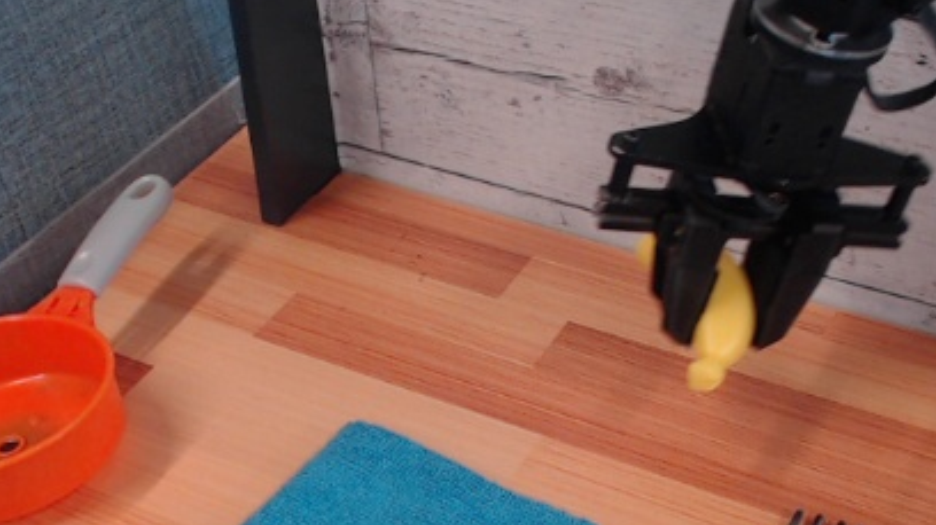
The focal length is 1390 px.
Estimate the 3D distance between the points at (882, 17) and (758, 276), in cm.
10.1
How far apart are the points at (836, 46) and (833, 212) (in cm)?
6.5
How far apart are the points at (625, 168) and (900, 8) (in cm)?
8.8
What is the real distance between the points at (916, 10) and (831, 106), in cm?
3.4
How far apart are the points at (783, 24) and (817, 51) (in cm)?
1.3
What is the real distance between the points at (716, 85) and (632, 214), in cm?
5.0
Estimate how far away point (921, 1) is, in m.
0.38
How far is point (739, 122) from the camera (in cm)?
41.2
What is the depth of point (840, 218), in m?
0.43
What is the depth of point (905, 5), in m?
0.38
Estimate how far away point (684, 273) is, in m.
0.43
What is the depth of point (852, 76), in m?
0.39
